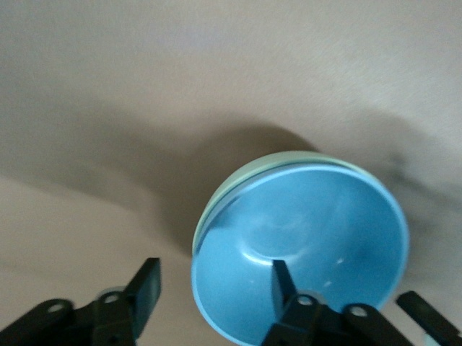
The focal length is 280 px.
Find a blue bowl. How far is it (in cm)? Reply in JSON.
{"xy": [328, 219], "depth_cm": 21.7}
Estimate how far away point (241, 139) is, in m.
0.204
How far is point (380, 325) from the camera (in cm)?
9.6
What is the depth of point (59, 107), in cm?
18.9
